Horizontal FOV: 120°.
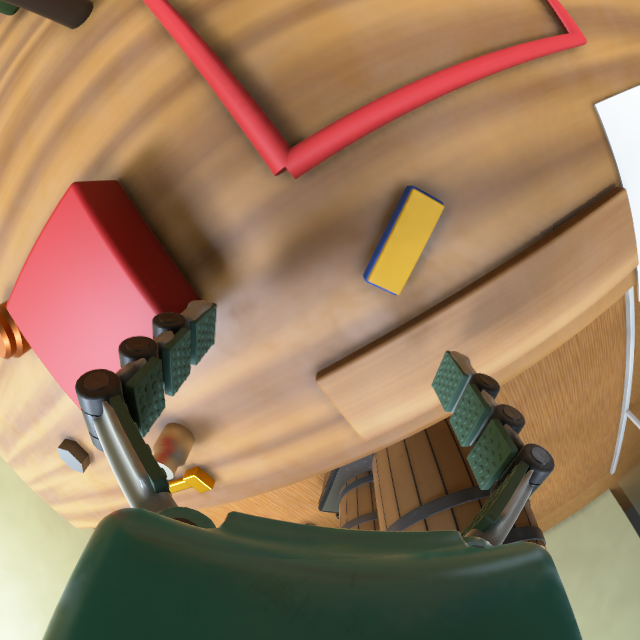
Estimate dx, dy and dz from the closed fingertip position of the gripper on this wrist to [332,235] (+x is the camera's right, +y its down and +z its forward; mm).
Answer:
(2, -61, 20)

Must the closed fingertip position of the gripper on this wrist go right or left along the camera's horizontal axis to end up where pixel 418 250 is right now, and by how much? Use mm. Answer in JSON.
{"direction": "right", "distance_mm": 47}

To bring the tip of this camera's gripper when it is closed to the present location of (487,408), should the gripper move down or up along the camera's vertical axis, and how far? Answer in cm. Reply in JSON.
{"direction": "down", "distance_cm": 2.1}

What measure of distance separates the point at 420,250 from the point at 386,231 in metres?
0.021

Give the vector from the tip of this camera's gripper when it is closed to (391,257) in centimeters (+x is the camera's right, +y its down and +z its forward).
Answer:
(3.3, -4.7, 0.8)

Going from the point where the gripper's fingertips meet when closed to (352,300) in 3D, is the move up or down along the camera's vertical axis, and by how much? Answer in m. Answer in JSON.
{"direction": "up", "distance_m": 0.025}

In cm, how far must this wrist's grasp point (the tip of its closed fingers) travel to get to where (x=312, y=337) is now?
4.7

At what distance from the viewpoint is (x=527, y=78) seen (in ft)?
0.392

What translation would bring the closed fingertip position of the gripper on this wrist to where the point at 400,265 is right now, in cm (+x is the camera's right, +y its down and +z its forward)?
(3.8, -4.3, 0.9)

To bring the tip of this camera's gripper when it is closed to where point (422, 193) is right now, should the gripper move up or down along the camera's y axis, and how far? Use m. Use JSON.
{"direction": "up", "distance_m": 0.079}

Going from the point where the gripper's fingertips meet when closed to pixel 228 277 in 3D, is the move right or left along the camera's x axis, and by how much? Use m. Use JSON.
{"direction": "left", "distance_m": 0.061}

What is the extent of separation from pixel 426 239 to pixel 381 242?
2.5 centimetres

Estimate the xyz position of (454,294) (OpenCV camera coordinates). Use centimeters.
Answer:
(8.4, -1.6, 17.7)

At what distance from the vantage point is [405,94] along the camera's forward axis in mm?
122

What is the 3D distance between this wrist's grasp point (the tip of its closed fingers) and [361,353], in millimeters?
45

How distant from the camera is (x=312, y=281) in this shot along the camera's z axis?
18.0 cm

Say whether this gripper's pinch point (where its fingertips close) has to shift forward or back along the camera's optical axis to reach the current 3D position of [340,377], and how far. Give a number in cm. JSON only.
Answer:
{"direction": "forward", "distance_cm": 4.3}

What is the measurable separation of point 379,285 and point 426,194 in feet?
0.185

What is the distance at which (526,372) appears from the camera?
1.069 meters

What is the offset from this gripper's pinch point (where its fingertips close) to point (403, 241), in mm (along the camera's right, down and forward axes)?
(39, -55, 4)
